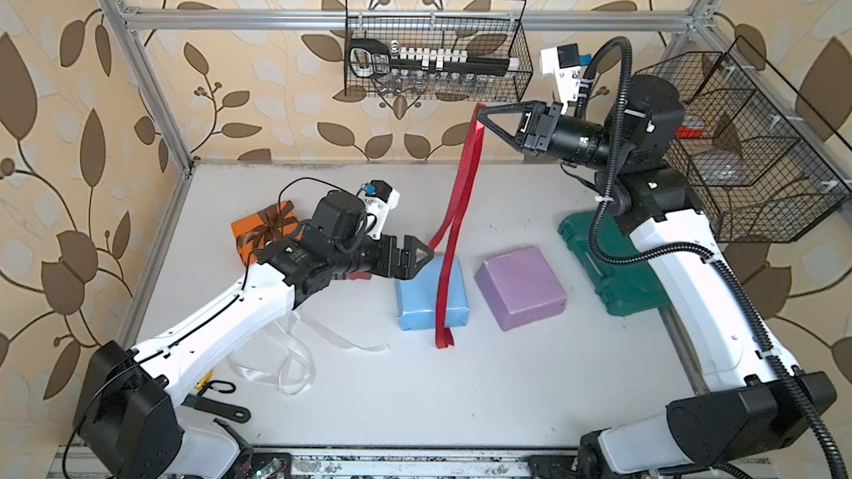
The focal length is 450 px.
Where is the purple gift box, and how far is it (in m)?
(520, 287), 0.902 m
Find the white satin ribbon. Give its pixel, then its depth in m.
(295, 370), 0.870 m
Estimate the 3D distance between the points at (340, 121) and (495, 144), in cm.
42.2
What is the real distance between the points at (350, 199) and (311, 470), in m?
0.49
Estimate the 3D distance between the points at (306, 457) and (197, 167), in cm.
80.3
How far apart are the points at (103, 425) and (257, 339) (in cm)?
46.6
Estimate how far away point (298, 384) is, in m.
0.85
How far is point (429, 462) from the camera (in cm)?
77.4
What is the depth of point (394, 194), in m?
0.71
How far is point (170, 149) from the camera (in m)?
1.20
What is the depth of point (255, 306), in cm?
51.3
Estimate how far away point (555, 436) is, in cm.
80.1
